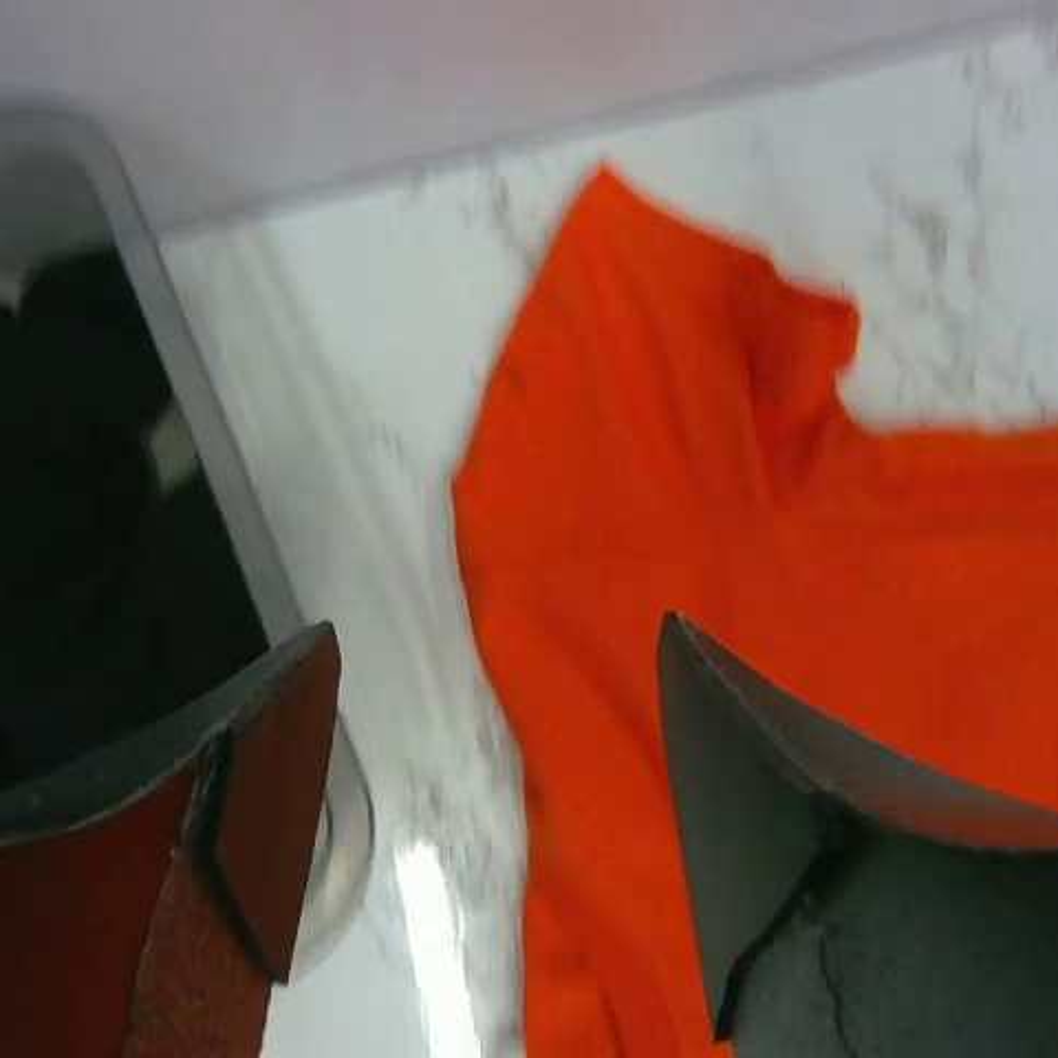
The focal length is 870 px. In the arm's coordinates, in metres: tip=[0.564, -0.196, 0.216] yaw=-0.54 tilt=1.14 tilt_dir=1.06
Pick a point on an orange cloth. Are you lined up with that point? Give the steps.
Orange cloth: pixel (979, 596)
Going straight down, the gripper lands at: (540, 706)
Error right in the picture ≈ 0.168 m
Error up in the picture ≈ 0.039 m
Picture right, in the arm's axes = (cos(yaw), sin(yaw)) = (cos(-0.54), sin(-0.54)) = (0.858, -0.514)
Picture up, in the arm's axes = (-sin(yaw), cos(yaw)) = (0.514, 0.858)
Move = error right × picture right + error up × picture up = 0.168 × (0.858, -0.514) + 0.039 × (0.514, 0.858) = (0.164, -0.053) m
New position = tip + move = (0.564, -0.196) + (0.164, -0.053) = (0.728, -0.249) m
Distance to move = √(0.164² + (-0.053)²) = 0.172 m
Lined up (within 0.02 m)? 0.172 ≥ 0.02, so no
